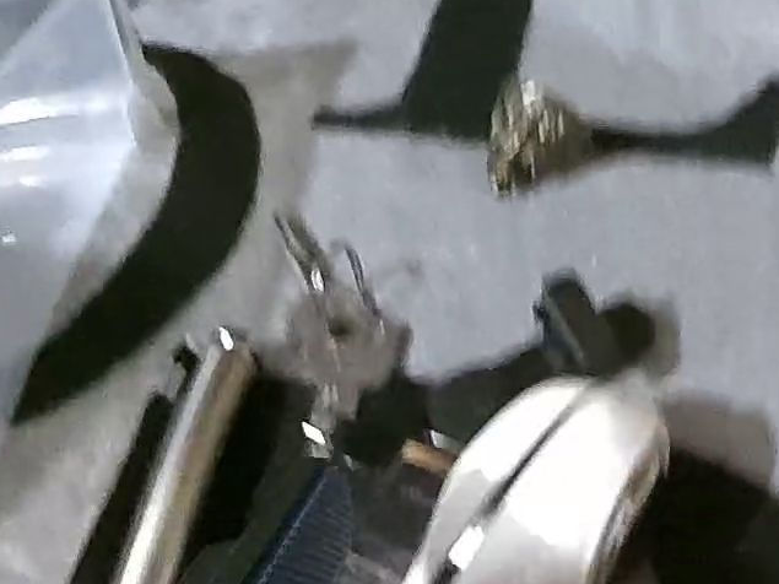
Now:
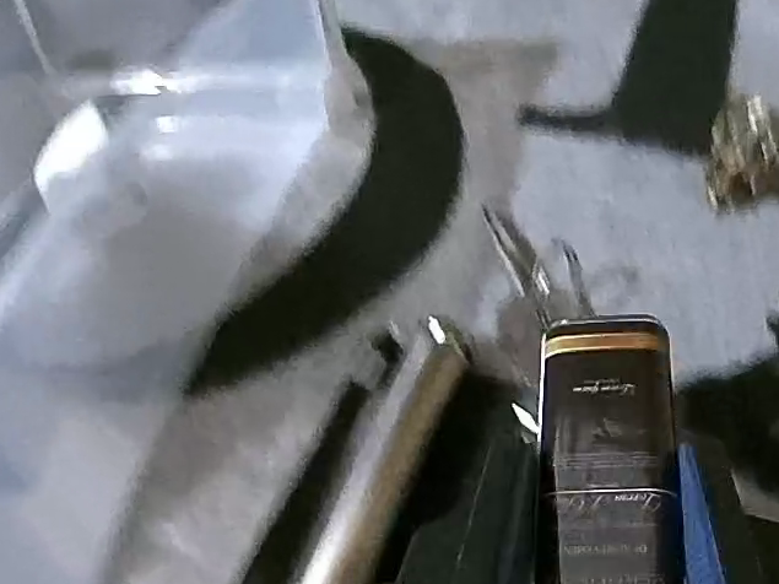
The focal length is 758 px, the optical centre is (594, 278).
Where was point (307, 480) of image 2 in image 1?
[119, 493]
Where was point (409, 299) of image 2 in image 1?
[207, 310]
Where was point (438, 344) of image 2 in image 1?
[227, 351]
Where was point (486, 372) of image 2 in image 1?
[276, 375]
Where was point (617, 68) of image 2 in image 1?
[410, 62]
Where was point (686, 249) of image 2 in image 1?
[469, 237]
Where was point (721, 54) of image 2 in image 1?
[514, 38]
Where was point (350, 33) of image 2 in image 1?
[157, 51]
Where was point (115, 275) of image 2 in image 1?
out of view
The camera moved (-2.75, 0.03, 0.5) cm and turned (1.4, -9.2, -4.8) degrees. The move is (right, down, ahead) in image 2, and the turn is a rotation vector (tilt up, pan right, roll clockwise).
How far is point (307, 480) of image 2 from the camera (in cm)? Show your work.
In image 1: (119, 493)
Lens distortion: too large to triangulate
Depth by eye ≈ 16.9 cm
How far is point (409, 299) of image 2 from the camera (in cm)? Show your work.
In image 1: (207, 310)
Lens distortion: too large to triangulate
Depth by eye ≈ 20.9 cm
